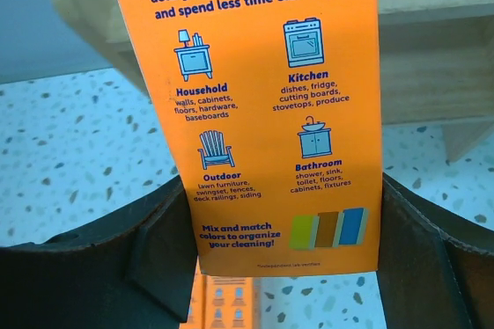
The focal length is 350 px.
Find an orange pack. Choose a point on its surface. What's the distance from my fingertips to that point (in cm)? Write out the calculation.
Where the fingertips would meet: at (285, 174), depth ~ 14.9 cm
Orange pack: at (249, 10), depth ~ 8.7 cm
Forward = object depth - fingertip depth = 8.7 - 14.9 = -6.2 cm
Right of the fingertips ~ -0.8 cm
Down from the fingertips ~ -4.9 cm
Distance = sqrt(forward**2 + right**2 + down**2) = sqrt((-6.2)**2 + (-0.8)**2 + (-4.9)**2) = 7.9 cm
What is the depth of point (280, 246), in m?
0.120
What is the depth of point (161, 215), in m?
0.091
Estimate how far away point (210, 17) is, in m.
0.088
